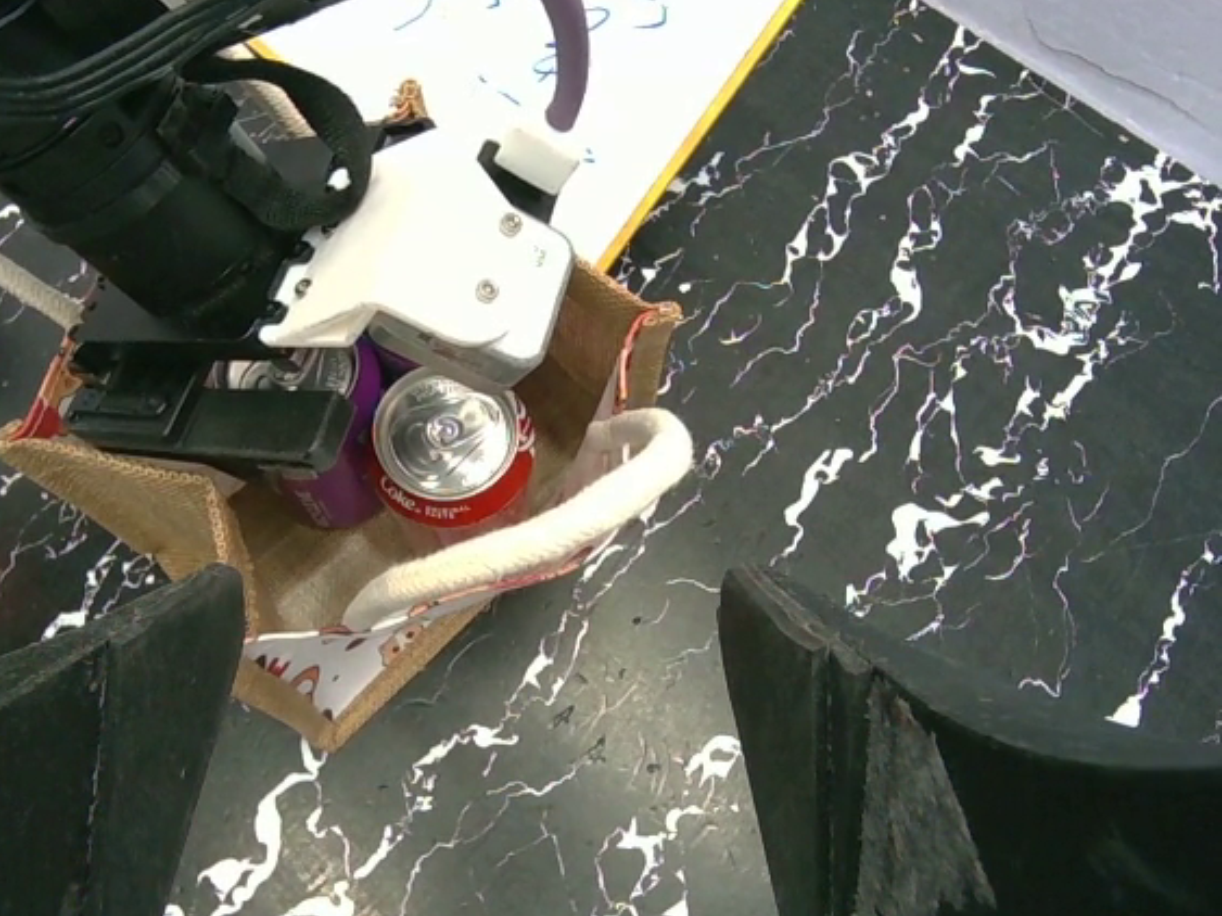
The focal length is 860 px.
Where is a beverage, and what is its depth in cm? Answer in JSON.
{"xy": [452, 443], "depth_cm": 31.1}
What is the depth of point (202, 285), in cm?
22.8
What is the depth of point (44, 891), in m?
0.084
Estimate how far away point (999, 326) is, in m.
0.457
